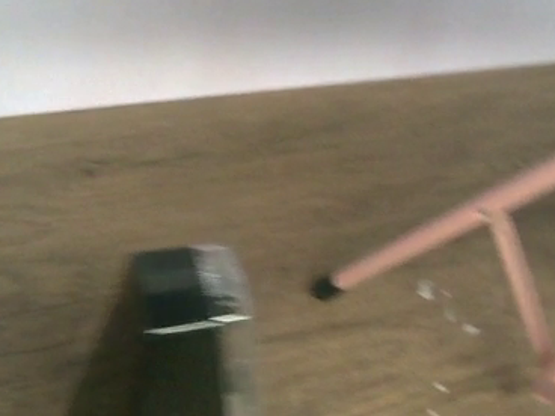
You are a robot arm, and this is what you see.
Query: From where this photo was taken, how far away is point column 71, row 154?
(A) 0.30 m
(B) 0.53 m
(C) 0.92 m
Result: (B)
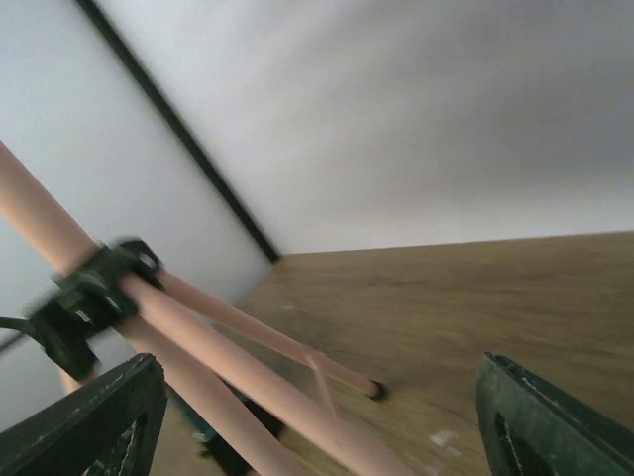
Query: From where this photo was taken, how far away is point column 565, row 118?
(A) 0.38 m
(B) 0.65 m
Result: (A)
